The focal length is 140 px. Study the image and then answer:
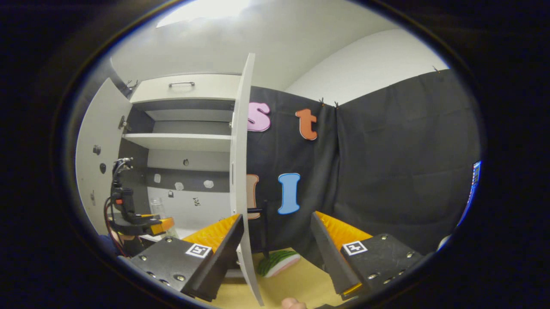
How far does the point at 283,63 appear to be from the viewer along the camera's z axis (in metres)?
1.537

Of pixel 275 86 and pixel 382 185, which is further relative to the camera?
pixel 275 86

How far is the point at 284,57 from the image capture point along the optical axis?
4.614 ft

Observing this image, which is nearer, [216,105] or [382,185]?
[216,105]

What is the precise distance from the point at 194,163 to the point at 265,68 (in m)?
1.885

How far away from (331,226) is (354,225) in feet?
3.010

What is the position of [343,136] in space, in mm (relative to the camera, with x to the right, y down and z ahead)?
(511, -184, 936)

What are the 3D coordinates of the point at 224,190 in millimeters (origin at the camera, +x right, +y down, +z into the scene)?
(-275, 197, 678)

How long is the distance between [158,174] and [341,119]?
1299 millimetres

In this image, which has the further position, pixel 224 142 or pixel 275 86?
pixel 275 86

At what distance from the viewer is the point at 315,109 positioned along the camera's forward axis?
100.9cm

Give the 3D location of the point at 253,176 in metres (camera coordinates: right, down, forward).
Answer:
(-0.131, 0.123, 0.791)

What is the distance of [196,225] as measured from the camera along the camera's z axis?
573 millimetres

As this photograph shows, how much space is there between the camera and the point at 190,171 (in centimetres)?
61.0

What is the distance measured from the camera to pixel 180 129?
597mm

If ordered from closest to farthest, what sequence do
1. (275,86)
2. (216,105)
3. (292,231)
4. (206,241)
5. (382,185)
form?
1. (206,241)
2. (216,105)
3. (382,185)
4. (292,231)
5. (275,86)

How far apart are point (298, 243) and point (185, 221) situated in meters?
0.798

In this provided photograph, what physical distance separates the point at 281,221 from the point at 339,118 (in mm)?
977

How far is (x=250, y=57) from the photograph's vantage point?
22.6 cm

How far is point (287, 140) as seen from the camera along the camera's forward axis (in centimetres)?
88.4

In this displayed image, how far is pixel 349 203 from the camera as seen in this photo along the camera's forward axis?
2.680 feet

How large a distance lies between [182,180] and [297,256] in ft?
2.581

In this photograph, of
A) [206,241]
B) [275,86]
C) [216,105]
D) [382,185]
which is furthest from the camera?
[275,86]
